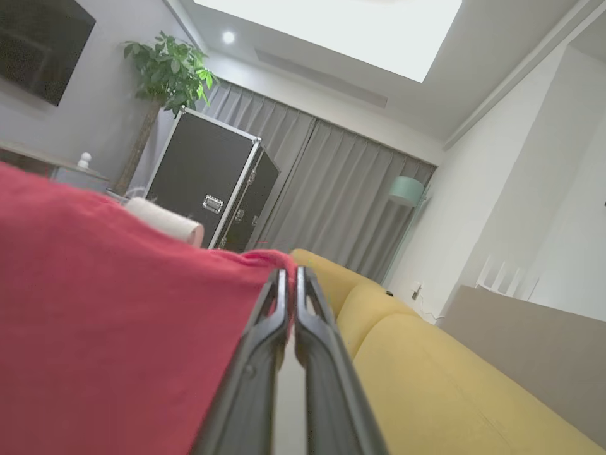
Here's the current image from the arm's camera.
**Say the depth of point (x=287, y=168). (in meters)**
3.549 m

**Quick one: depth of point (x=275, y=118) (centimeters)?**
362.6 cm

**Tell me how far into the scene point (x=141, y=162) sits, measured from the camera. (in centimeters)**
324.6 cm

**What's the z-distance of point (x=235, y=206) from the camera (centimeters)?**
249.0 cm

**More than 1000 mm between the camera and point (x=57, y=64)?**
yes

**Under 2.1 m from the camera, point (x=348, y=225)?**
no

